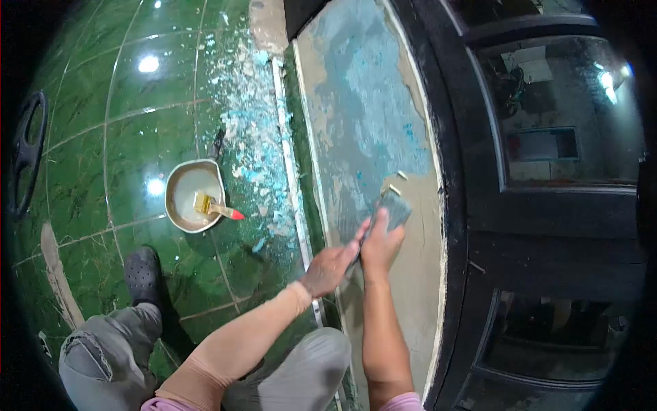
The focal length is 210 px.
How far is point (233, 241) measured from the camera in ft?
1.841

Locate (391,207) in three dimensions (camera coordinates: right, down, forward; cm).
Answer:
(11.5, -0.1, 38.2)

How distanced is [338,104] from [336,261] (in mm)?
348

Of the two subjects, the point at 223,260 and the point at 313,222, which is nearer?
the point at 223,260

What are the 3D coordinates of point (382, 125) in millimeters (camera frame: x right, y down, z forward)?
(99, -157, 369)

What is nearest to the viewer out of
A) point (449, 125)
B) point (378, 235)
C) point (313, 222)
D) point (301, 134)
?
point (449, 125)

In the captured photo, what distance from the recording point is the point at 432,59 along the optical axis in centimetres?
25.7

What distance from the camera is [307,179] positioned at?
2.103 feet

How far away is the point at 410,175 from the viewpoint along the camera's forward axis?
0.348 meters

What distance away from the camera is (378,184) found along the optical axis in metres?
0.415

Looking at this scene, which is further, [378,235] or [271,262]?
[271,262]

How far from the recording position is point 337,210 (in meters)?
0.557

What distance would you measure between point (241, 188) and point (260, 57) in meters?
0.458

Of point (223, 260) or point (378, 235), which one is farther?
point (223, 260)

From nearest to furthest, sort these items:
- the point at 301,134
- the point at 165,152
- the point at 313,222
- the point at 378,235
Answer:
1. the point at 378,235
2. the point at 165,152
3. the point at 301,134
4. the point at 313,222

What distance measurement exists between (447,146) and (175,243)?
2.200 ft

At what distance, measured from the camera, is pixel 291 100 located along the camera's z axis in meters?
0.619

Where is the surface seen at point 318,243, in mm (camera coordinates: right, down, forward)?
(-38, 115, 689)

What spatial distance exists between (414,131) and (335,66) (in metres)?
0.265

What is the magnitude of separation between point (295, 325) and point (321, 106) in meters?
0.718

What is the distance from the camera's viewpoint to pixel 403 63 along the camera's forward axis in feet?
0.944

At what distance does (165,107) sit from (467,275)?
841 millimetres

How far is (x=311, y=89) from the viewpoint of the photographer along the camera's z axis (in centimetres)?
52.1
